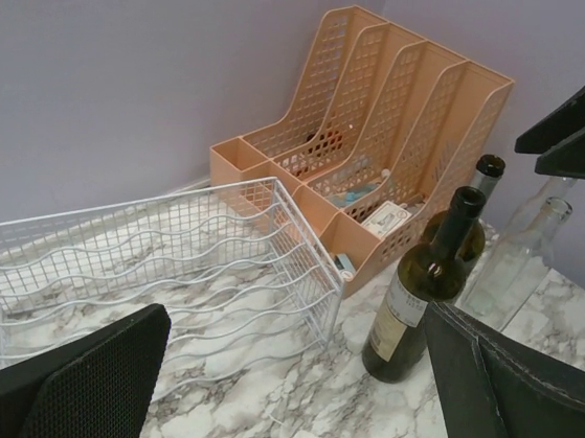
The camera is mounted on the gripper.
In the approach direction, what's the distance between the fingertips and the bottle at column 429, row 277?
20.1 cm in the pointing direction.
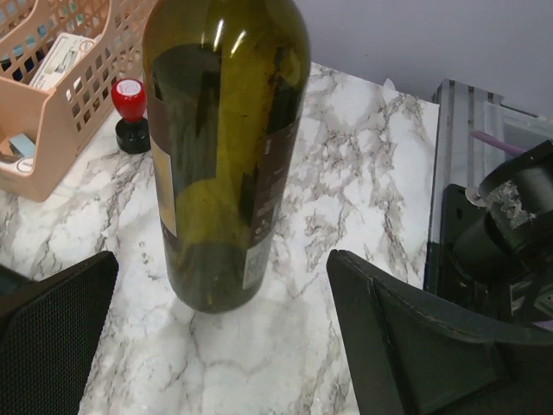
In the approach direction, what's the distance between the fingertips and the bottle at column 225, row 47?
5.8 cm in the pointing direction.
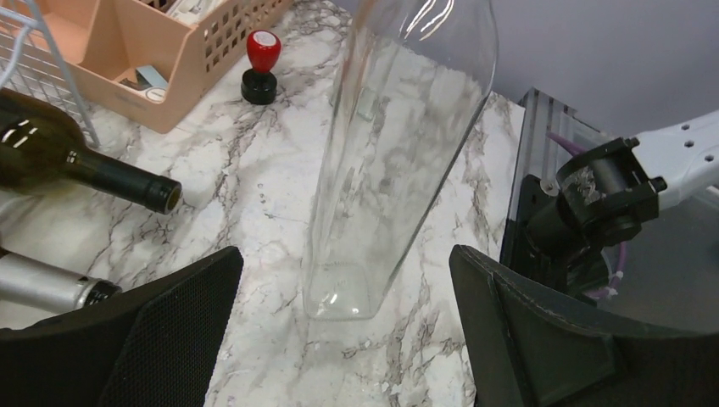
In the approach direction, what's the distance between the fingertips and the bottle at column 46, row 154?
12.0 cm in the pointing direction.
